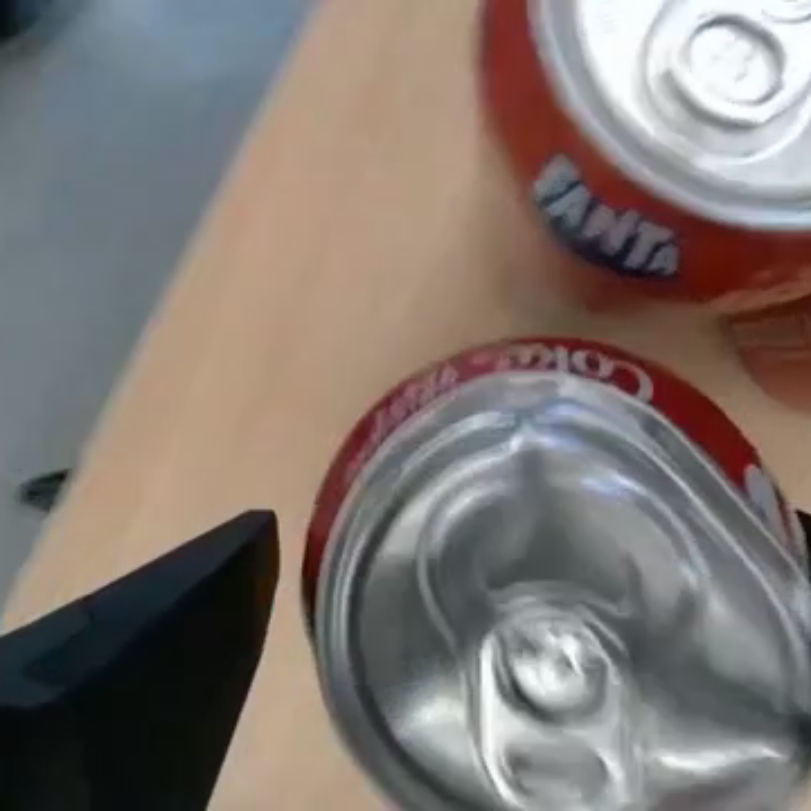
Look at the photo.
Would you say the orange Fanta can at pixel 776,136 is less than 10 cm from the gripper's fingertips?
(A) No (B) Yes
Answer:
(B) Yes
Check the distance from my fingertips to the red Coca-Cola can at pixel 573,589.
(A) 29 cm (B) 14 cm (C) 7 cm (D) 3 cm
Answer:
(D) 3 cm
